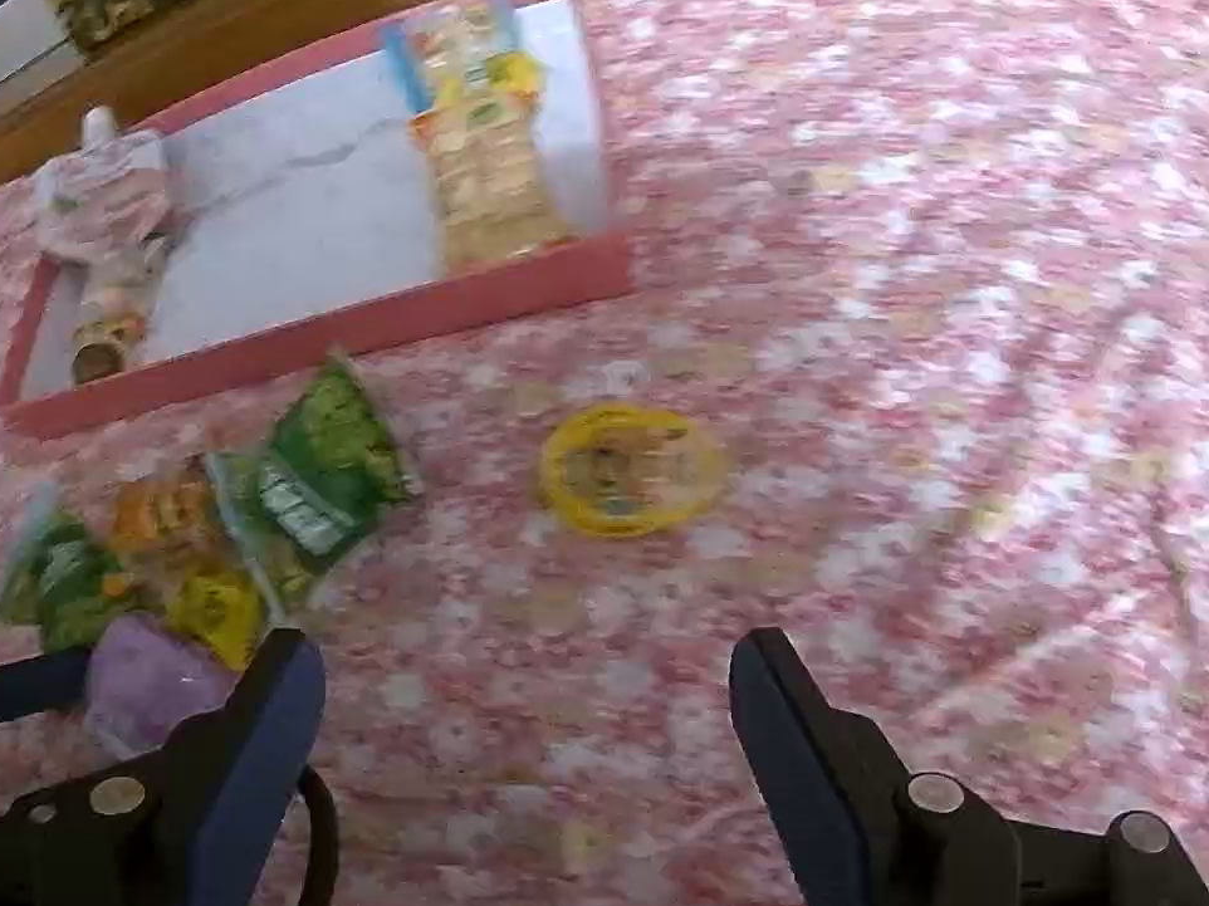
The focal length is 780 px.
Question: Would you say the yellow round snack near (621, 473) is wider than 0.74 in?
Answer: Yes.

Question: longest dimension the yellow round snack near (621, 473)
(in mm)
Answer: 52 mm.

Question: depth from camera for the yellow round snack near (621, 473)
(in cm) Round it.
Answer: 21 cm.

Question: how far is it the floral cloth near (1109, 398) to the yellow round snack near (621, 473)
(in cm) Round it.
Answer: 15 cm.

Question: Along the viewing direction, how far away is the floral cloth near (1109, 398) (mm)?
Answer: 181 mm.

